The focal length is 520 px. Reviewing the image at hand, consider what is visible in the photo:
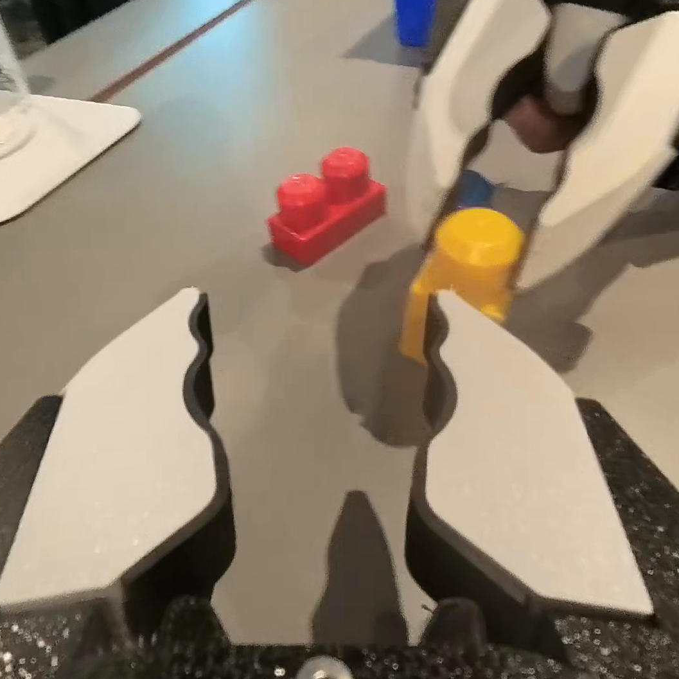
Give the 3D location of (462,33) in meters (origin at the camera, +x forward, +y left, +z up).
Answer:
(0.168, -0.039, 0.099)

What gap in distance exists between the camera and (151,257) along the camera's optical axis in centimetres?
30.1

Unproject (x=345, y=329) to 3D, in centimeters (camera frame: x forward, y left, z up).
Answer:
(25.0, -0.2, 0.5)

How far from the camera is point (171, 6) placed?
24.04 inches

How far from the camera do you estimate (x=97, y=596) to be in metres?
0.061

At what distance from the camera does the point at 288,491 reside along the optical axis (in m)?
0.199

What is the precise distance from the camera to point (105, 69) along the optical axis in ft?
1.641

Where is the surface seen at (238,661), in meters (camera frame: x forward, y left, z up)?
(0.052, 0.010, -0.032)

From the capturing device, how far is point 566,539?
0.070 meters

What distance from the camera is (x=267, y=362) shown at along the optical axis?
0.792 feet

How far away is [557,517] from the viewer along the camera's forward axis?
0.073 m

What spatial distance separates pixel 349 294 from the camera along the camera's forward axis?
266 mm
